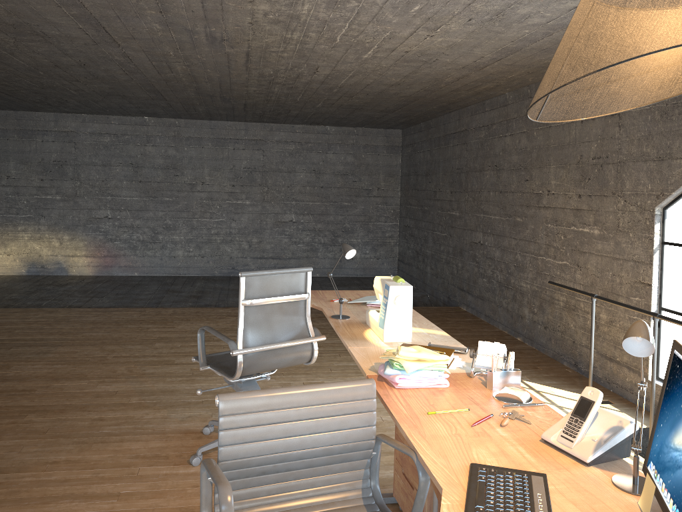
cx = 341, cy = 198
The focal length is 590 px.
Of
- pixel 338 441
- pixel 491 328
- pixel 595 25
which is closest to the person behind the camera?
pixel 595 25

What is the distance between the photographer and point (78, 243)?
948 cm

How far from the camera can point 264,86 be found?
6303mm

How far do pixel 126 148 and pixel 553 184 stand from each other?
693 cm

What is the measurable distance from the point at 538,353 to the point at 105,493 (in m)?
3.92

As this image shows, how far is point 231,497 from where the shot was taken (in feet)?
4.53

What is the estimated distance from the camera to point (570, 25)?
113cm

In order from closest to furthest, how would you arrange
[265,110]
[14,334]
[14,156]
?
[14,334] < [265,110] < [14,156]

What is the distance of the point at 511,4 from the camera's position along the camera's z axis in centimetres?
333

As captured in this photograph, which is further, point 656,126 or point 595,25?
point 656,126

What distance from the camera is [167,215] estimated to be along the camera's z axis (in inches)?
382

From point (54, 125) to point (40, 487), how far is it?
25.5 feet

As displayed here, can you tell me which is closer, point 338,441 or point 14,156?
point 338,441

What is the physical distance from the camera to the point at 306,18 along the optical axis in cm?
373

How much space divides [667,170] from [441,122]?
4.58 metres

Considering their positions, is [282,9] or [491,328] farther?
[491,328]

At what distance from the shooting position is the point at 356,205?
10.2 m

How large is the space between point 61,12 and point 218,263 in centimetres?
651

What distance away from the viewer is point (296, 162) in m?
10.0

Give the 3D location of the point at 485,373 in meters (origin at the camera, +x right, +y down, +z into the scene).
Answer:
(0.56, 0.67, 2.28)

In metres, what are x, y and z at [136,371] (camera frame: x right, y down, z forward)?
(-1.56, 1.32, 4.49)

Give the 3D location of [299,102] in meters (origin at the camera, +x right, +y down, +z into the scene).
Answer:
(-0.52, -1.21, 7.40)

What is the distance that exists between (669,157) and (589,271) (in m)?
1.20
